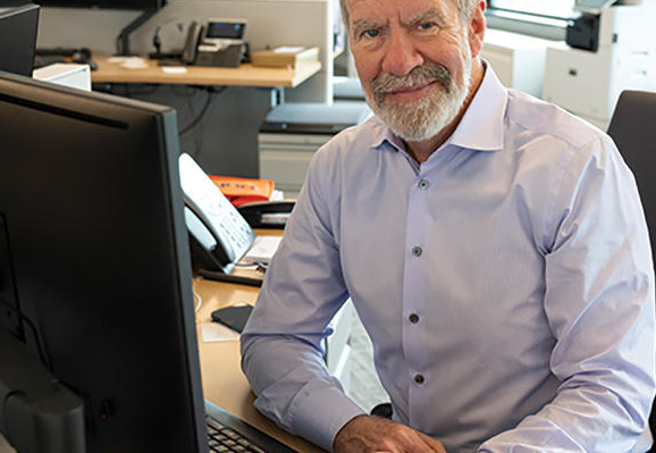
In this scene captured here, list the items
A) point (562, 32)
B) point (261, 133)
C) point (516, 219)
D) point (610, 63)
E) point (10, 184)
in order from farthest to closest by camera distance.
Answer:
1. point (562, 32)
2. point (610, 63)
3. point (261, 133)
4. point (516, 219)
5. point (10, 184)

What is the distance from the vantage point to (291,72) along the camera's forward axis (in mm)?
4335

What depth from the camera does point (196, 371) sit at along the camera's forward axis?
0.76m

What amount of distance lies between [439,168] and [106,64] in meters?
3.33

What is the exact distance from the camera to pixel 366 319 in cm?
151

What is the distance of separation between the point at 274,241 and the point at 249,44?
8.49 ft

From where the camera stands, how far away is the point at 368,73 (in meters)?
1.45

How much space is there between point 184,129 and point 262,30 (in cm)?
70

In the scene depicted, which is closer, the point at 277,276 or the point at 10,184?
the point at 10,184

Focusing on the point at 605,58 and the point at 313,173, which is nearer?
the point at 313,173

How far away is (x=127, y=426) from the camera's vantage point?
831mm

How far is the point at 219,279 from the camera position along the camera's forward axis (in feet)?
6.33

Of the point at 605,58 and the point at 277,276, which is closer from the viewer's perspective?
the point at 277,276

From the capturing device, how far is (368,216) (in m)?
1.46

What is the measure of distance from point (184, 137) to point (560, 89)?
80.9 inches

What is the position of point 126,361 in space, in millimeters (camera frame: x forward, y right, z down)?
(790, -161, 108)

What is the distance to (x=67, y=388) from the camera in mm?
772

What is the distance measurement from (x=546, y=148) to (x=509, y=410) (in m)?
0.37

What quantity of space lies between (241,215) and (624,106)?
93 centimetres

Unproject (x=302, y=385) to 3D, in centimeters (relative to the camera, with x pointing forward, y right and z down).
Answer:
(134, -3, 22)

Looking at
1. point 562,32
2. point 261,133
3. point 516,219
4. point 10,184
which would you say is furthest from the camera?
point 562,32

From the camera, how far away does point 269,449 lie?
3.98 ft

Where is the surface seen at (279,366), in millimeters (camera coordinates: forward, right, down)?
(1382, -67, 195)
